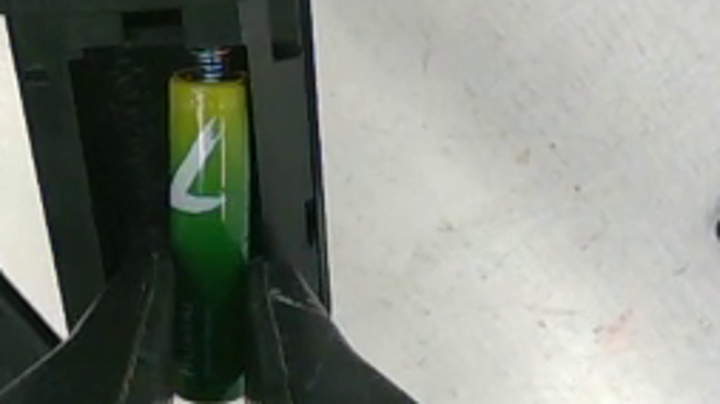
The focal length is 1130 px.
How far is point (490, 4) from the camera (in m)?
0.272
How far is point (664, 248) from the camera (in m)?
0.287
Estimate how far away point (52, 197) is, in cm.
14.6
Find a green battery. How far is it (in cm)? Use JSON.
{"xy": [209, 98], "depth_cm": 13.7}
